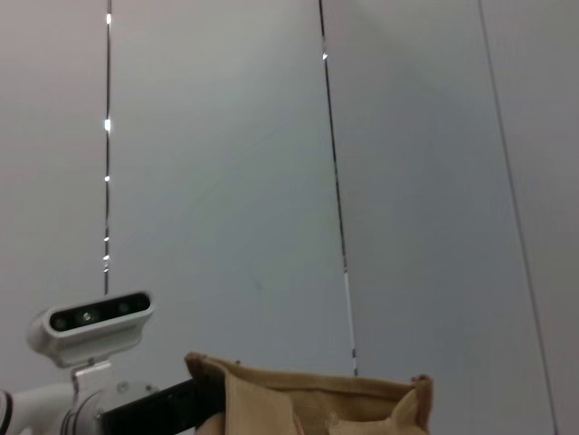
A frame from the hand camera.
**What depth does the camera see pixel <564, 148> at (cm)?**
64.4 centimetres.

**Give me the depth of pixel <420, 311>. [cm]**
81.2 centimetres.

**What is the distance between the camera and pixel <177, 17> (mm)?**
925 millimetres.

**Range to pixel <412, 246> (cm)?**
83.5 centimetres.

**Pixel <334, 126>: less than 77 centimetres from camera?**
No.

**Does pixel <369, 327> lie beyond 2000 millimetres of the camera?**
No.

